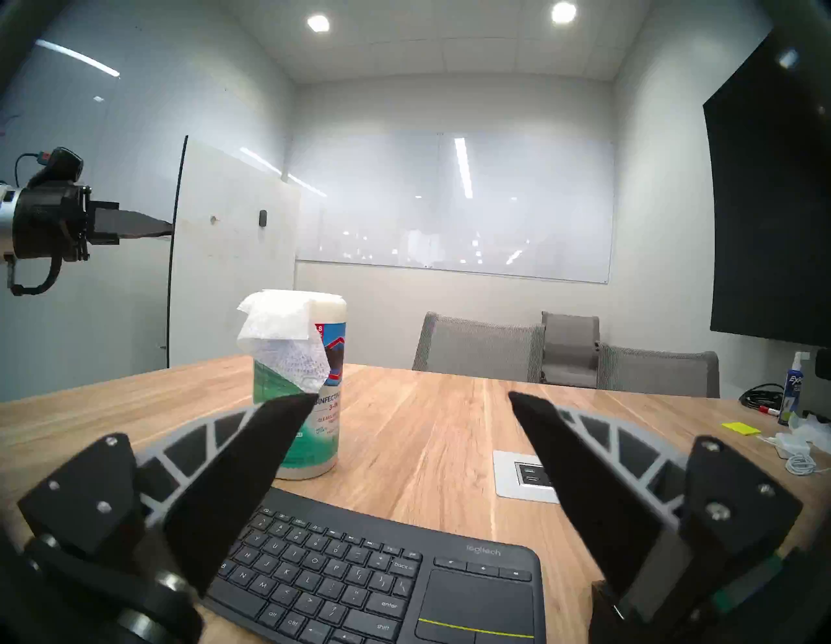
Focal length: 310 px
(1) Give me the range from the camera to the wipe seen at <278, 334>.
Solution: 311 mm.
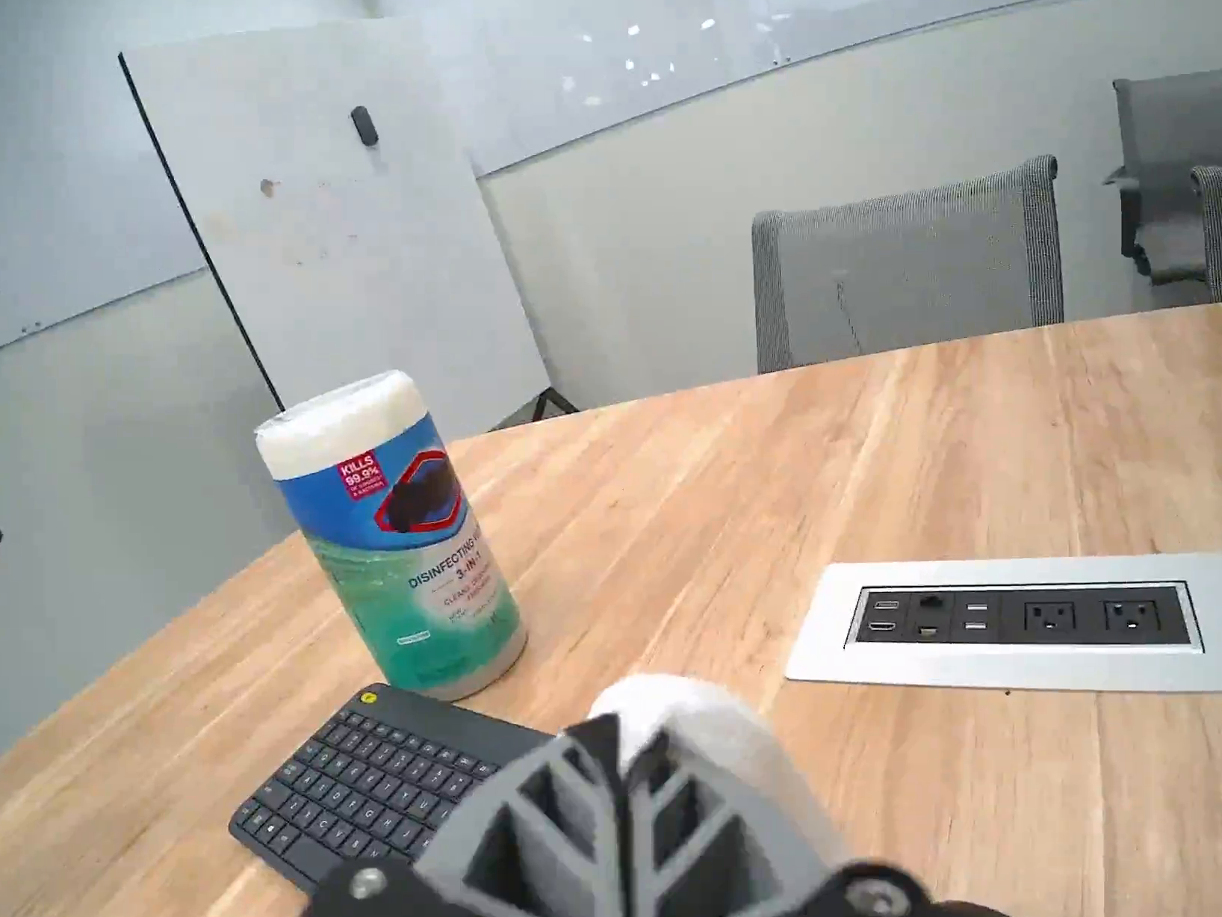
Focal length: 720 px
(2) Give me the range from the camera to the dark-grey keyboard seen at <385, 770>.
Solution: 424 mm.
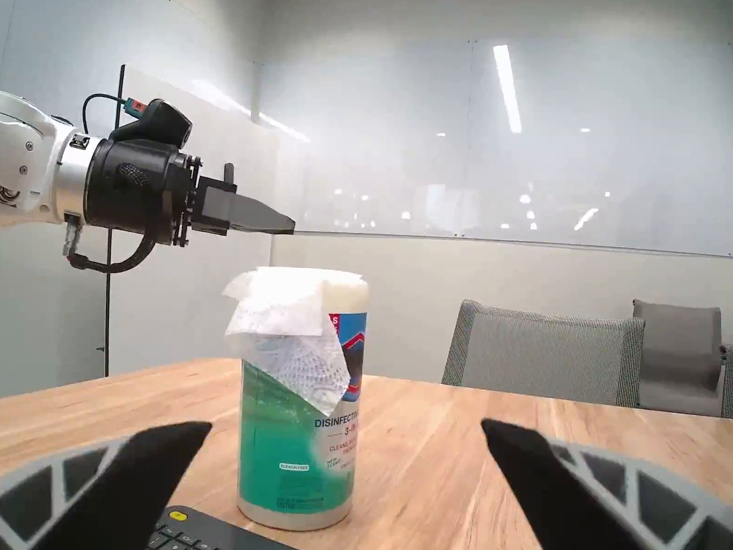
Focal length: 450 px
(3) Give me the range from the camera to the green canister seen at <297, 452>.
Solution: 354 mm.
